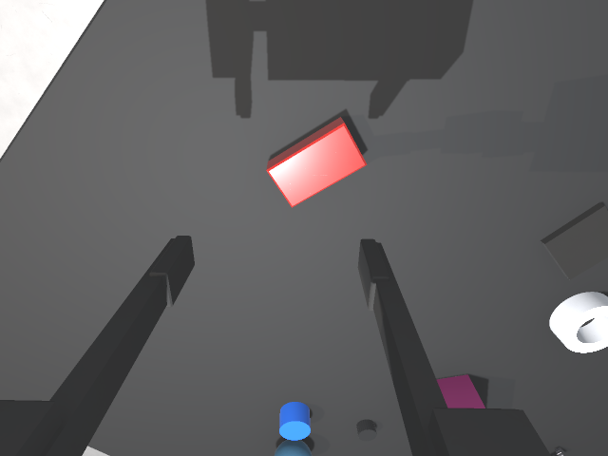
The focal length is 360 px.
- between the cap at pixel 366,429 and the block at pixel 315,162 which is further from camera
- The cap
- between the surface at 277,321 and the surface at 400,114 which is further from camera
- The surface at 277,321
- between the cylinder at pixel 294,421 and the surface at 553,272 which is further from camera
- The cylinder at pixel 294,421
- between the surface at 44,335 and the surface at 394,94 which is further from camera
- The surface at 44,335
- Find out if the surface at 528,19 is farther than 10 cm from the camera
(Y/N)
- Y
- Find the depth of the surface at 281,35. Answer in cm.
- 21.6 cm
